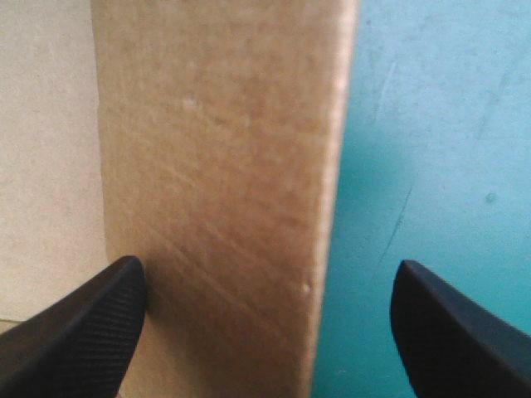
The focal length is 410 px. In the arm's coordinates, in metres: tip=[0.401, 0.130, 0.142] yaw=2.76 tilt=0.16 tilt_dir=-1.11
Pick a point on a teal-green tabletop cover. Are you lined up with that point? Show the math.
Teal-green tabletop cover: at (431, 124)
Going straight down, the gripper lands at: (268, 287)
Gap right in the image ~ 0.057 m
Gap up in the image ~ 0.043 m
Image right, in the arm's axes = (cos(yaw), sin(yaw)) = (cos(2.76), sin(2.76)) = (-0.928, 0.372)
Image up, in the arm's axes = (-sin(yaw), cos(yaw)) = (-0.372, -0.928)
Move = gap right * image right + gap up * image up = 0.057 * (-0.928, 0.372) + 0.043 * (-0.372, -0.928) = (-0.069, -0.019) m
Target = tip + move = (0.401, 0.130) + (-0.069, -0.019) = (0.332, 0.111) m
Length of the move = sqrt((-0.069)**2 + (-0.019)**2) = 0.072 m
Lined up (within 0.02 m)? 0.072 >= 0.02, so no
